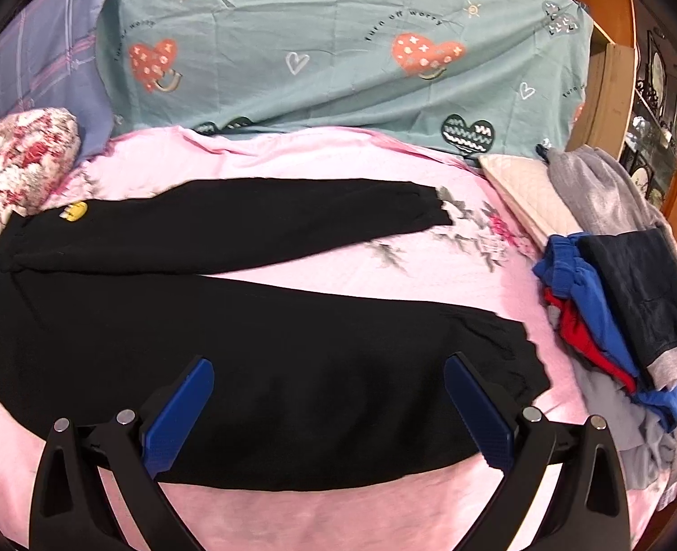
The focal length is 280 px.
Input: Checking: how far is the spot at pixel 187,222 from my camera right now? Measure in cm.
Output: The spot at pixel 187,222 has a depth from the camera of 29.4 cm.
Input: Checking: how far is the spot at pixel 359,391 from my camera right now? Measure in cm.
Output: The spot at pixel 359,391 has a depth from the camera of 19.4 cm.
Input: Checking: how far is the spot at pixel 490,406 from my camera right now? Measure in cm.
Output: The spot at pixel 490,406 has a depth from the camera of 7.3 cm.
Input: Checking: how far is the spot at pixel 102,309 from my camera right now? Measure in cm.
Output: The spot at pixel 102,309 has a depth from the camera of 19.5 cm.
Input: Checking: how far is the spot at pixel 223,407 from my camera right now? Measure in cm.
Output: The spot at pixel 223,407 has a depth from the camera of 16.8 cm.
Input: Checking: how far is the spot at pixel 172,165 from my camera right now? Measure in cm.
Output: The spot at pixel 172,165 has a depth from the camera of 40.8 cm.
